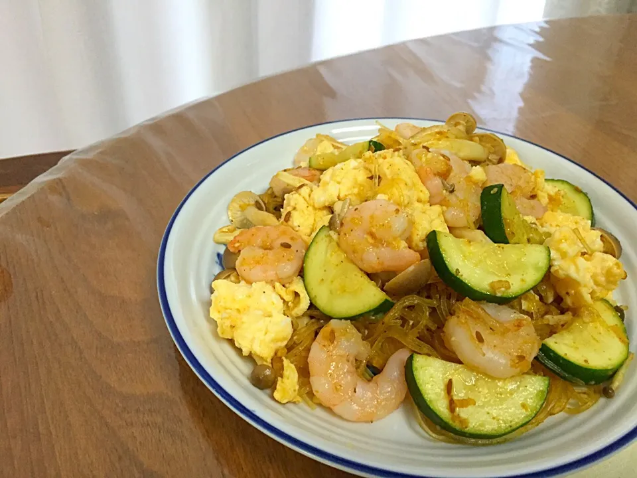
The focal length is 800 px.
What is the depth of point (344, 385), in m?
0.287
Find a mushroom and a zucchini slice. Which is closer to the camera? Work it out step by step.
Mushroom: at (410, 279), depth ≈ 31.1 cm
Zucchini slice: at (472, 398), depth ≈ 28.1 cm
Depths: 28.1 < 31.1
Closer: zucchini slice
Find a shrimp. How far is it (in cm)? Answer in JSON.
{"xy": [346, 378], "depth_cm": 28.9}
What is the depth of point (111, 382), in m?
0.302
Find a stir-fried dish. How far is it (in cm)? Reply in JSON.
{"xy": [423, 285], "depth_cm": 31.9}
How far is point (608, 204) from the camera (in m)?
0.368
